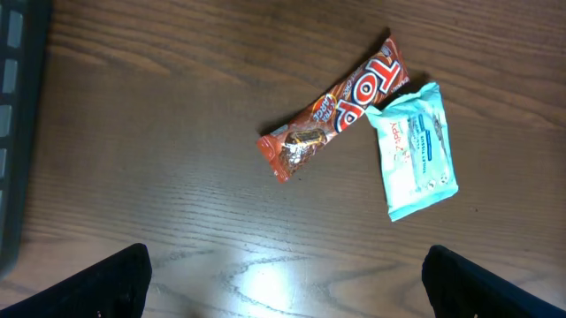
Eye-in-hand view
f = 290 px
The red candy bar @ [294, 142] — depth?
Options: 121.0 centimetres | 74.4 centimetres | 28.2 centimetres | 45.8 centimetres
28.2 centimetres
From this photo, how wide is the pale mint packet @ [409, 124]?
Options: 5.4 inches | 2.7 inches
2.7 inches
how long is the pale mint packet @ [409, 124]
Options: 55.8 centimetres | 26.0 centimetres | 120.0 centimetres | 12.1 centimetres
12.1 centimetres
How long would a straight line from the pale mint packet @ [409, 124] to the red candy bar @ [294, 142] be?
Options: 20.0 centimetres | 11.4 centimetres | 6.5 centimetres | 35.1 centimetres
11.4 centimetres
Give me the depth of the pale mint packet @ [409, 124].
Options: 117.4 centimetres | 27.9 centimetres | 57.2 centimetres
27.9 centimetres
